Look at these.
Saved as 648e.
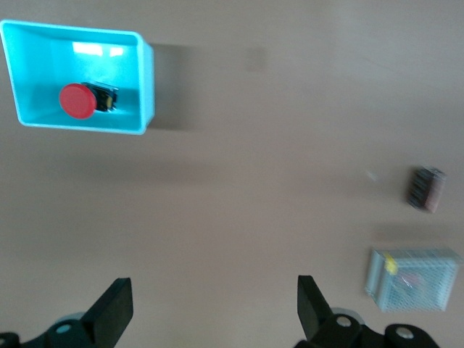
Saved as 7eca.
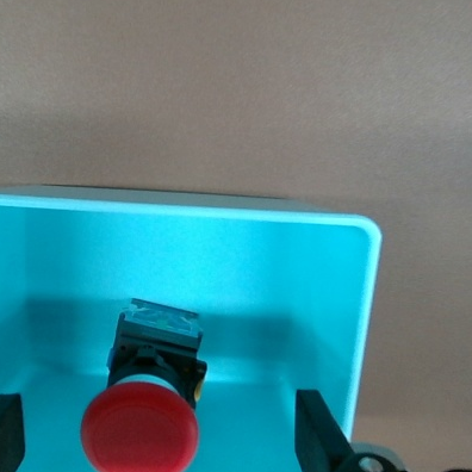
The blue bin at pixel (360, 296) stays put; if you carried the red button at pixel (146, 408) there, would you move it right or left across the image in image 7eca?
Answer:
right
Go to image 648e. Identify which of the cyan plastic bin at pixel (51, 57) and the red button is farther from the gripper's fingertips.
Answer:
the cyan plastic bin
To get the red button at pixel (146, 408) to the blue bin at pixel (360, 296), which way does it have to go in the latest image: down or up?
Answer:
up
